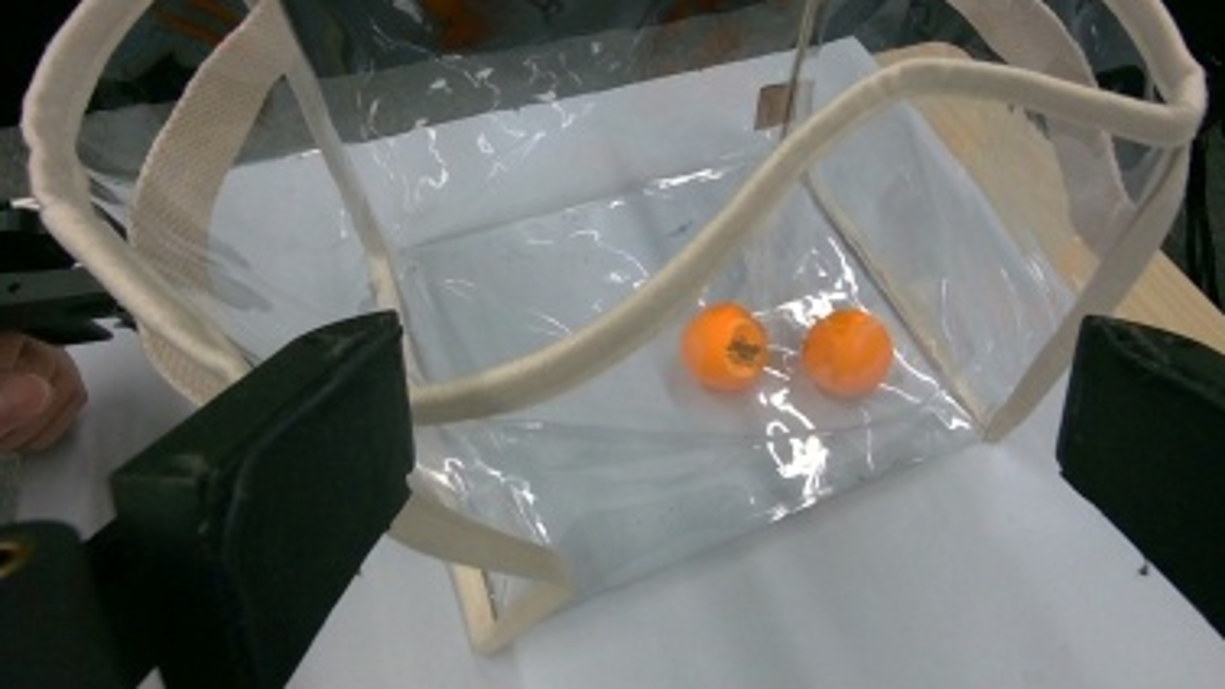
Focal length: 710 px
Estimate the orange ball at (846,352)'s real width, not how big it looks in the image. (in cm) Roughly is fine. Format: JSON
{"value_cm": 4}
Need to know the nearer one: the bag or the orange ball at (846,352). Format: JSON
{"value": "orange ball"}
